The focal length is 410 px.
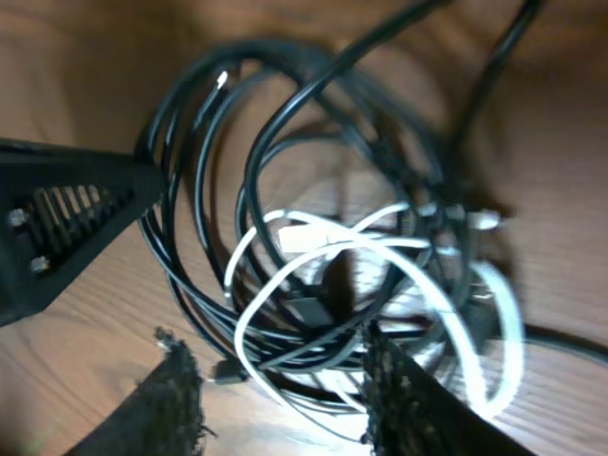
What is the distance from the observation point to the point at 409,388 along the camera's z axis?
73 millimetres

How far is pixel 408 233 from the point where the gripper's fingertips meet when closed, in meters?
0.10

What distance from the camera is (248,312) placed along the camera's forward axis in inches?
7.71

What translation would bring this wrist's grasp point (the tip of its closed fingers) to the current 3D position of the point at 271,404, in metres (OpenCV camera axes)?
(-0.010, 0.062, 0.129)

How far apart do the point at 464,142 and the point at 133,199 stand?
0.14 meters

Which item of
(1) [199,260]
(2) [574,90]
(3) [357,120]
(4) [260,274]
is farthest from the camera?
(1) [199,260]

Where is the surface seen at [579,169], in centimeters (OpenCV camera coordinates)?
(9.4, -2.0, 14.7)

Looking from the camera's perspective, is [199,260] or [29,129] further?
[29,129]

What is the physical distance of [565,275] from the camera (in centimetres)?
15.6

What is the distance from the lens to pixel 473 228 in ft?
0.53

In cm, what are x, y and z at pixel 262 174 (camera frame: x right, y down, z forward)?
(-2.0, -2.6, 19.8)

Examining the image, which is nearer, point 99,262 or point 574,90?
point 574,90

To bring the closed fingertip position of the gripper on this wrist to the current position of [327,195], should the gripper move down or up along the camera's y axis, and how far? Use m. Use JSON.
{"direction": "up", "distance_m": 0.049}

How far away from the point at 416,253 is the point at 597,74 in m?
0.08

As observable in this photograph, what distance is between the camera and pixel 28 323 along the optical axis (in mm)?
312

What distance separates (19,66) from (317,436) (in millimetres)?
295

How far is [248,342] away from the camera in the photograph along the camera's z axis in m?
0.21

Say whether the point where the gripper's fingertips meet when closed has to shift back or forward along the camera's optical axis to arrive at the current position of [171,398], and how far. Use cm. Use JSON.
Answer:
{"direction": "back", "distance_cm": 1.8}

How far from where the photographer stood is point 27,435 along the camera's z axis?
0.35 metres

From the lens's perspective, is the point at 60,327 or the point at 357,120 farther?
the point at 60,327

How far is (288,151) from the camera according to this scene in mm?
190

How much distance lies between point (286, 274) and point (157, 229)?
8.2cm

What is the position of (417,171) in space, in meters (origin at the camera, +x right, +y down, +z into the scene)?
(0.045, -0.023, 0.169)

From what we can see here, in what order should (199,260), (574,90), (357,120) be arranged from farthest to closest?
1. (199,260)
2. (357,120)
3. (574,90)

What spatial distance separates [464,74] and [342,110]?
0.05 m

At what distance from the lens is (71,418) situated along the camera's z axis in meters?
0.31
